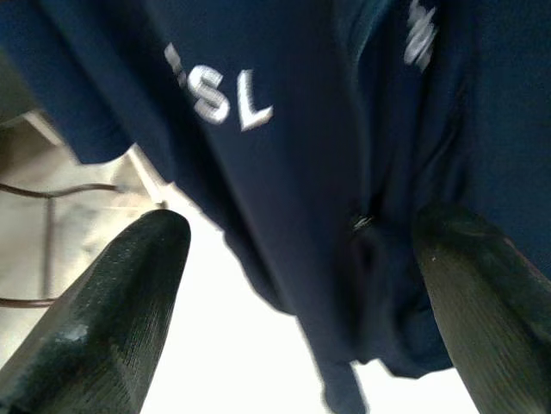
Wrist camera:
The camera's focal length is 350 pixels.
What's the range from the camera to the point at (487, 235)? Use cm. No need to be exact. 8 cm
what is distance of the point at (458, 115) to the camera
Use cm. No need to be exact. 10 cm
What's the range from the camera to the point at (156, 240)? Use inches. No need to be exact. 3 in
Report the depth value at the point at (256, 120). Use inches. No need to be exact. 5 in
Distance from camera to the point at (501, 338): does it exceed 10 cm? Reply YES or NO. NO
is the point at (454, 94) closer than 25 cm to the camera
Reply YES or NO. YES
